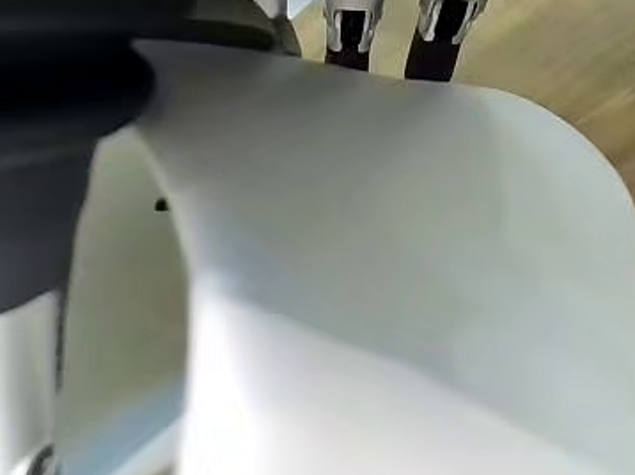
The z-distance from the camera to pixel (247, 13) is 11 centimetres.
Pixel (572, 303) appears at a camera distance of 10 centimetres.
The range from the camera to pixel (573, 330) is 10 centimetres.
